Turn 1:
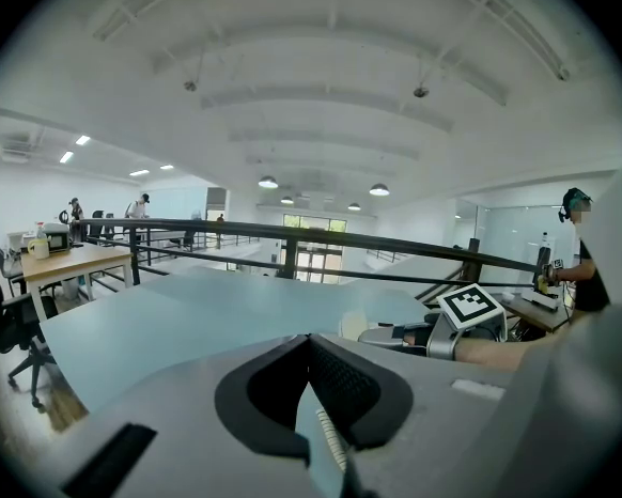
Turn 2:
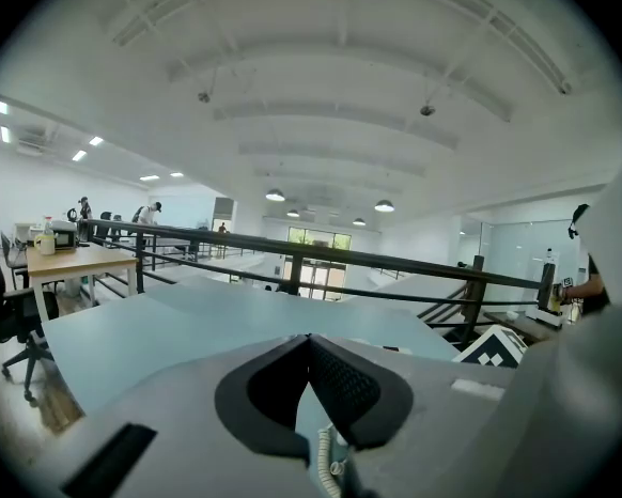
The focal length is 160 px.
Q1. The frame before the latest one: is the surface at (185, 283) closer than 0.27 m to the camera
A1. no

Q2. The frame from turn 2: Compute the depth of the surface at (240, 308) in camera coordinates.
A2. 0.60 m

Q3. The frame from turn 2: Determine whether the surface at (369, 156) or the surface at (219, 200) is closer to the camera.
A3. the surface at (369, 156)

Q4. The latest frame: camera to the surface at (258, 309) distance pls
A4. 0.62 m

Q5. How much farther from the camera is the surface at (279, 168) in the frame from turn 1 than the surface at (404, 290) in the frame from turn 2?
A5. 3.30 m

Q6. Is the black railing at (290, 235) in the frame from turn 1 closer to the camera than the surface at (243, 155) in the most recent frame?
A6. yes

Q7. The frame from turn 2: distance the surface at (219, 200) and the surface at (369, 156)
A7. 5.45 m

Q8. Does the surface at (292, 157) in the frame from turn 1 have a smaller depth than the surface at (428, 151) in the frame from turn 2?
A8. no

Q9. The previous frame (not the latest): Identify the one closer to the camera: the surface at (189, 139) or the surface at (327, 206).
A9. the surface at (189, 139)

